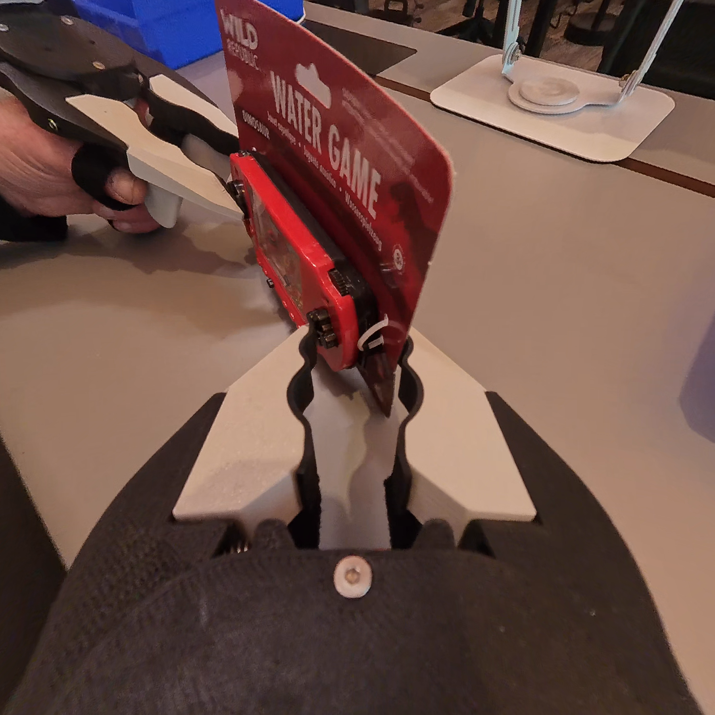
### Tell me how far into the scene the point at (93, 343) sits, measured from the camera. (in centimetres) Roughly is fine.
23

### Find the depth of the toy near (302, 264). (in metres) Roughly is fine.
0.15

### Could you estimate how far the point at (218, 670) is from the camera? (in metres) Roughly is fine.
0.04

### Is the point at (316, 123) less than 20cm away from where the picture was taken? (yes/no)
yes

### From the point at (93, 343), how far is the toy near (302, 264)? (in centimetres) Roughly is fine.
19

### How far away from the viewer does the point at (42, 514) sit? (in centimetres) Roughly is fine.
18

